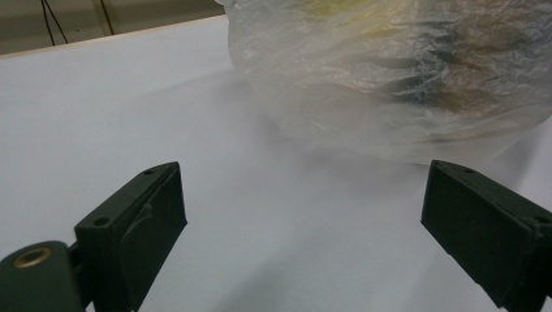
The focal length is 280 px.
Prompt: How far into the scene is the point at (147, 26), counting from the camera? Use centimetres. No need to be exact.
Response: 143 centimetres

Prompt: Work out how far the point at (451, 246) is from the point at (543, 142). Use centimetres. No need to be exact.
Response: 24 centimetres

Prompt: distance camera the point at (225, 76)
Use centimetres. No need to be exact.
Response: 30 centimetres

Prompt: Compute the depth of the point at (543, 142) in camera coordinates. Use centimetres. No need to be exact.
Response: 24 centimetres

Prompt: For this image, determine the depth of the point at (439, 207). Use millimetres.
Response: 88 millimetres

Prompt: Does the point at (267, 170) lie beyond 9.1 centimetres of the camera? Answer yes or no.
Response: yes

